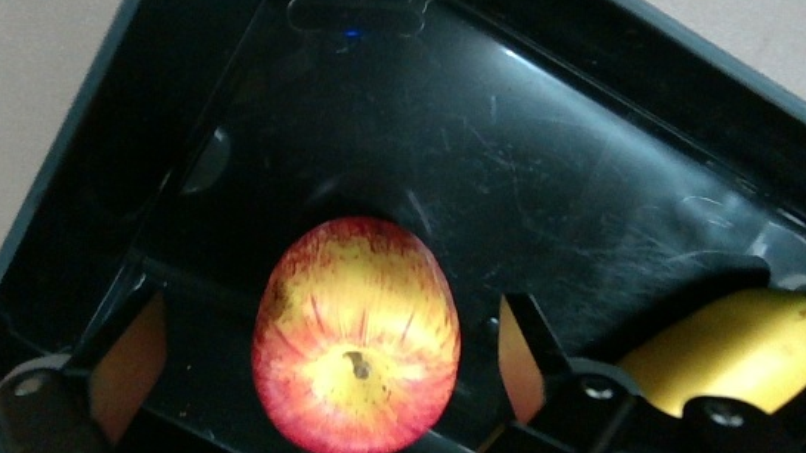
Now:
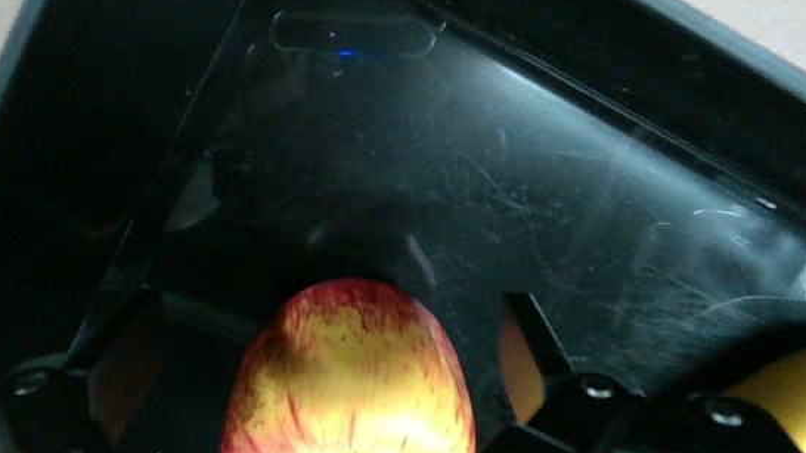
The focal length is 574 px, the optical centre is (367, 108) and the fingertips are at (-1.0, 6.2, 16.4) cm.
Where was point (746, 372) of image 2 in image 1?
[693, 308]
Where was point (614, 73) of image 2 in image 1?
[586, 49]
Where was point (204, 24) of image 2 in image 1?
[237, 4]
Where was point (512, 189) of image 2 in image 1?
[500, 148]
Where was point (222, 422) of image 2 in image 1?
[253, 326]
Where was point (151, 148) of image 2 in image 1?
[186, 112]
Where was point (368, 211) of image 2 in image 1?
[375, 163]
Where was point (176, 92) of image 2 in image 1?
[210, 69]
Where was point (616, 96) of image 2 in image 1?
[589, 70]
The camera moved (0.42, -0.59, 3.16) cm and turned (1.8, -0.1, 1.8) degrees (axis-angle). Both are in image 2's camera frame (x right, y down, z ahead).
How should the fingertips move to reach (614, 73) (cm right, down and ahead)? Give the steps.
Same point in image 1: (586, 49)
Lens distortion: small
Without the rotation = (586, 49) rotated by (-1.8, 0.1, -1.8) degrees = (585, 60)
Shift in x = 585 − 614 = -29 px
Pixels from centre = 585 − 367 = 218 px
Depth = (focal length × move right − pixels from centre × move ahead) ÷ shift = (574 × 0.42 − 218 × 3.16) ÷ (-29) = (241.08 − 688.88) ÷ (-29) = -447.8 ÷ (-29) = 15.4 cm
Right of the camera = (x − centre x) × depth ÷ focal length = (614 − 367) × 15.4 ÷ 574 = 6.6 cm
Down from the camera = (y − centre y) × depth ÷ focal length = (73 − 108) × 15.4 ÷ 574 = -0.9 cm
From the fingertips = (right, down, depth) − fingertips = (6.6, -0.9, 15.4) − (-1.0, 6.2, 16.4) = (7.6, -7.1, -1.0) cm
Between the fingers? no
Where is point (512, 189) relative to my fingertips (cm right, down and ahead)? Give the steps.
Same point in image 1: (500, 148)
Lens distortion: small
Without the rotation = (500, 148) rotated by (-1.8, 0.1, -1.8) degrees = (503, 162)
Shift in y = 162 − 189 = -27 px
Pixels from centre = 162 − 108 = 54 px
Depth = (focal length × move down − pixels from centre × move ahead) ÷ shift = (574 × (-0.59) − 54 × 3.16) ÷ (-27) = (-338.66 − 170.64) ÷ (-27) = -509.3 ÷ (-27) = 18.9 cm
Right of the camera = (x − centre x) × depth ÷ focal length = (512 − 367) × 18.9 ÷ 574 = 4.8 cm
Down from the camera = (y − centre y) × depth ÷ focal length = (189 − 108) × 18.9 ÷ 574 = 2.7 cm
From the fingertips = (right, down, depth) − fingertips = (4.8, 2.7, 18.9) − (-1.0, 6.2, 16.4) = (5.8, -3.5, 2.5) cm
Between the fingers? no
